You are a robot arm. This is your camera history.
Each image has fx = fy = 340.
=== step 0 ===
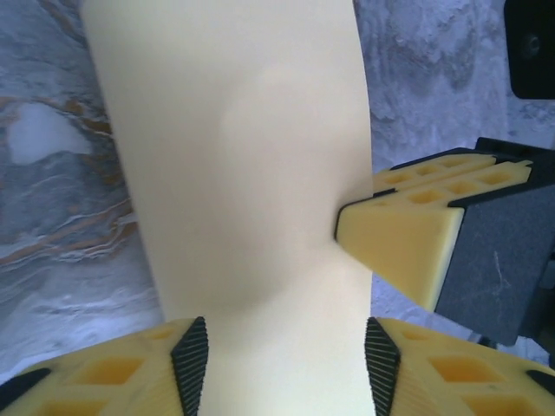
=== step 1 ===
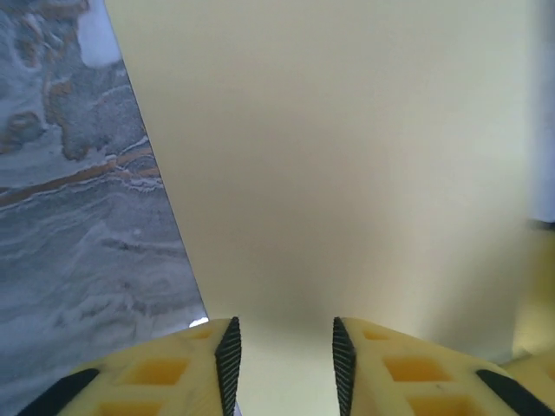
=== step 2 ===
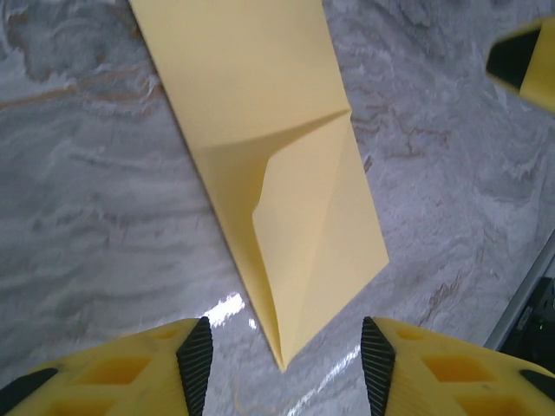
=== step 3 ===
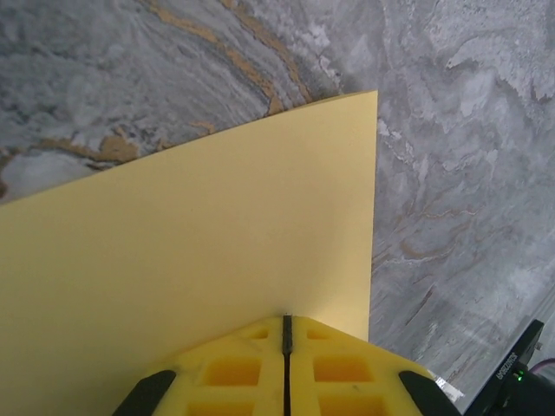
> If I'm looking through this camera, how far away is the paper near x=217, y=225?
69 mm
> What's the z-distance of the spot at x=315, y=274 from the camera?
95 mm
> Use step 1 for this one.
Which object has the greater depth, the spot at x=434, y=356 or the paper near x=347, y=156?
The paper near x=347, y=156
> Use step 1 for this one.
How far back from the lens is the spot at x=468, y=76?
182 mm
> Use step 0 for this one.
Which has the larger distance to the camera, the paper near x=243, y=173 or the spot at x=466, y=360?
The paper near x=243, y=173
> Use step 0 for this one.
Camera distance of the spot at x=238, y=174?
109 mm
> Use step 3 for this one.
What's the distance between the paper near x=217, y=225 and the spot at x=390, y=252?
74 mm
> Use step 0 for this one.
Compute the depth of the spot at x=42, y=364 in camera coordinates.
65 mm
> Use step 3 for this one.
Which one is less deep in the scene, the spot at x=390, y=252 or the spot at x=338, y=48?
The spot at x=338, y=48
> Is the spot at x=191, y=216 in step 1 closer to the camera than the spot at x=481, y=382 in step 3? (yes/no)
Yes
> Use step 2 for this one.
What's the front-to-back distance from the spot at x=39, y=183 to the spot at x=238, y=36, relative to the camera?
42 mm
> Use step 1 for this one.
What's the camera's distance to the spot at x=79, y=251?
86 mm
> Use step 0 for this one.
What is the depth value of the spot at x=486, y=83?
427 mm
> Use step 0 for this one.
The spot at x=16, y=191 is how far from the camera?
100 mm
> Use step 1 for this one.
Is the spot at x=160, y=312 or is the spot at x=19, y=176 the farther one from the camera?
The spot at x=160, y=312
